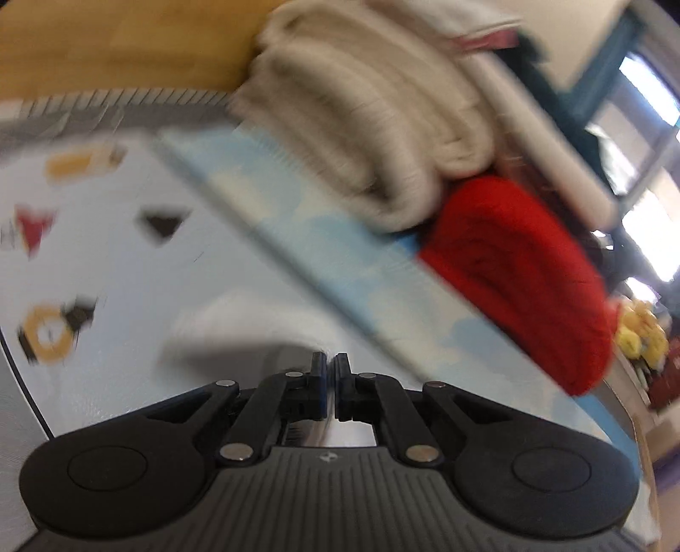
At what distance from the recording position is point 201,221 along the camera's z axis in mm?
367

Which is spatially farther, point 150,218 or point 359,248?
point 359,248

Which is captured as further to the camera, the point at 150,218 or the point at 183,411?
the point at 150,218

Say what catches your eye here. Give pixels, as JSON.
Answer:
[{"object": "wooden headboard", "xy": [106, 43]}]

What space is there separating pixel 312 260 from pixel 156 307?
0.215 metres

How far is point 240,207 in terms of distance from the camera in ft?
1.363

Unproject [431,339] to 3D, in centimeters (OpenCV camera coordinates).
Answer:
(14.4, 8.1, 43.9)

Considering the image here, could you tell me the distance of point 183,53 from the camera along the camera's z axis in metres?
0.476

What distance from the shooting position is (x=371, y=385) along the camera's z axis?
0.104 m

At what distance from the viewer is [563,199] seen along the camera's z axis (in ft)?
1.689

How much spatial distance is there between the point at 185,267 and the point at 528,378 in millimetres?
612

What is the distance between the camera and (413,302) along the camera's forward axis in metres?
0.488

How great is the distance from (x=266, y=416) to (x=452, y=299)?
1.804 feet

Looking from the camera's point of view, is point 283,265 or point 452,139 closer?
point 283,265

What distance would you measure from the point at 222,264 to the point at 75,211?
19.3 cm

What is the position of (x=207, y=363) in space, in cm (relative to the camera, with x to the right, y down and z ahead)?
(-10.6, 6.8, 24.8)

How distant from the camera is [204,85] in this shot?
58.2cm

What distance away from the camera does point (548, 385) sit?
1.749 ft
